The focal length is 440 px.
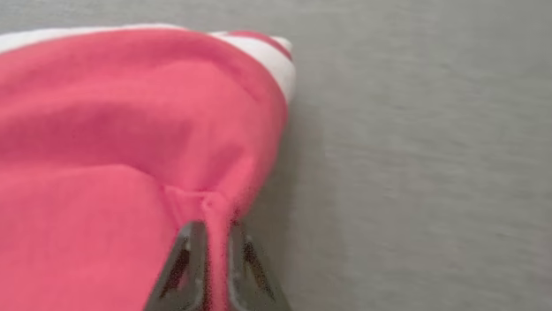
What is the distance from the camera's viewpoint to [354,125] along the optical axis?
176mm

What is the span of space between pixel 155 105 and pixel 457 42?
0.413ft

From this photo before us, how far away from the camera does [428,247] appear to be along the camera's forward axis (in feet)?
0.513

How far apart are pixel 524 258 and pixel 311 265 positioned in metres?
0.071

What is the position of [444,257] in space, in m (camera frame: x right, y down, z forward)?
(0.057, 0.035, 0.155)

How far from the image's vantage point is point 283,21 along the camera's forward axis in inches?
7.92

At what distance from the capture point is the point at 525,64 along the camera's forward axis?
189 mm

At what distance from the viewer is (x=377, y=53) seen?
192 mm

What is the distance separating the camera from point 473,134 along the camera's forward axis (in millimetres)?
174

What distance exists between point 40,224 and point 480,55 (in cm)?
18.2

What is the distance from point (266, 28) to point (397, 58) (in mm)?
57

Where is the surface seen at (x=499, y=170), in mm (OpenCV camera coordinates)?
(80, 6, 169)

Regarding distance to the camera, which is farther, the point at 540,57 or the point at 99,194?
the point at 540,57

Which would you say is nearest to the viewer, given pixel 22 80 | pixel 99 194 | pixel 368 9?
pixel 99 194

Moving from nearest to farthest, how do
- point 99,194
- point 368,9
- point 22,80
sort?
point 99,194, point 22,80, point 368,9

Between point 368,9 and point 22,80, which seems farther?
point 368,9

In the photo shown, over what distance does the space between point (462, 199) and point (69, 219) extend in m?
0.139

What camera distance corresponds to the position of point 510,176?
16.9 centimetres

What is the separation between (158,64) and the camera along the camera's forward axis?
16.8 centimetres

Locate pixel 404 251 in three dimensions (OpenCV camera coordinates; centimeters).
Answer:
(4.4, 3.3, 15.5)

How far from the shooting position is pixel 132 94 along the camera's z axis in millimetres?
157

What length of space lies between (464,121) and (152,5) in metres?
0.145

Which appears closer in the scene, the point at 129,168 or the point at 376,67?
the point at 129,168
